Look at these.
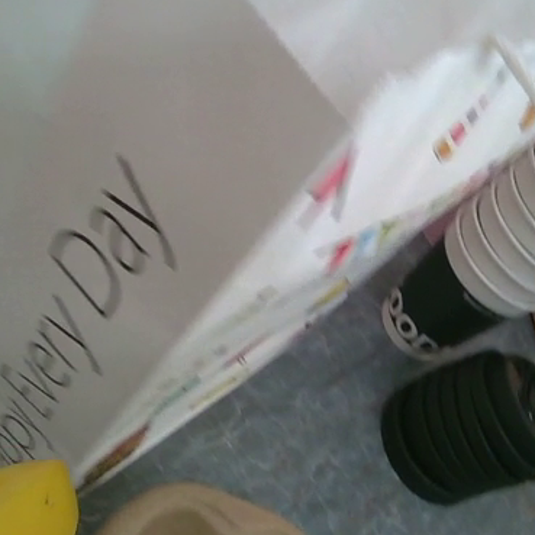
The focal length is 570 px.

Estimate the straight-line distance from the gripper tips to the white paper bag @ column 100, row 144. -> It measures 7.7 cm.
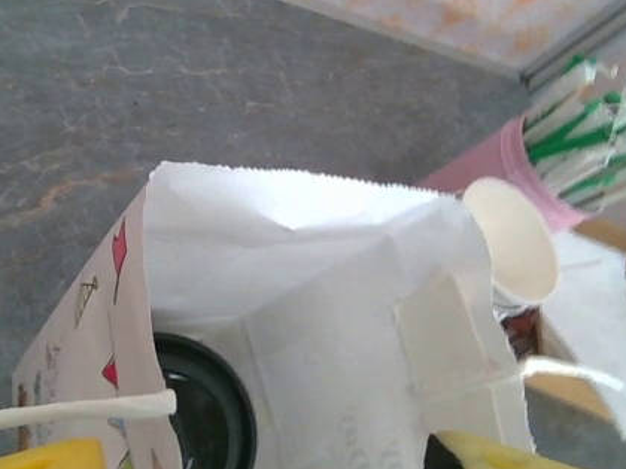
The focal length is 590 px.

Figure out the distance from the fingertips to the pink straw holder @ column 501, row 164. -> Roughly 44.3 cm.
